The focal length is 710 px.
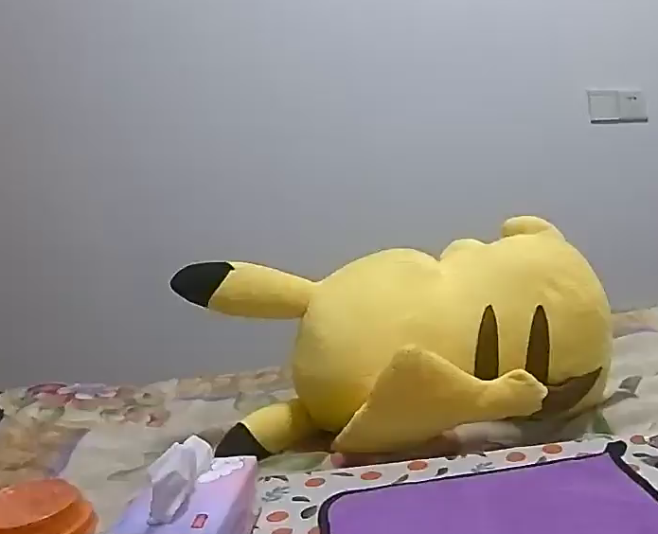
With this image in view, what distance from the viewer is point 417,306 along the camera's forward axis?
0.805m

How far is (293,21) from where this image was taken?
1.835 m

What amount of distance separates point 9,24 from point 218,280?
58.95 inches

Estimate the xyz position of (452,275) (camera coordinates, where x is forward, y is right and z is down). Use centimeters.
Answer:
(84.7, 14.8, 0.9)

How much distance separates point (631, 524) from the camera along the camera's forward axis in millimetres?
511

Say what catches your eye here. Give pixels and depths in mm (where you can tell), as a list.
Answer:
- yellow plush toy [437,333]
- tissue box [186,532]: 494 mm

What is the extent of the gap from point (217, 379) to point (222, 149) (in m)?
0.884

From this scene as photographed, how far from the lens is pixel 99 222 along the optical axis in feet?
6.265

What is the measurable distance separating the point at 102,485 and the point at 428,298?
445 mm

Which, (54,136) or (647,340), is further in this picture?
(54,136)

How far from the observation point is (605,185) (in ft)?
6.105

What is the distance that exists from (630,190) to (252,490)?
1607 mm

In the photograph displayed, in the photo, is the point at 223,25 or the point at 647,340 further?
the point at 223,25

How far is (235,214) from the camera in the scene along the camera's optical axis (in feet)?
6.236

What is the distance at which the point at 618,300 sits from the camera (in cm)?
189.7

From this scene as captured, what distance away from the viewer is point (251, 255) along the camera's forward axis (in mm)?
1912

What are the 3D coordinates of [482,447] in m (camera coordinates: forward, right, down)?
(0.772, 0.175, 0.203)

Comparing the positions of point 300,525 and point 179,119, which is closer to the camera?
point 300,525
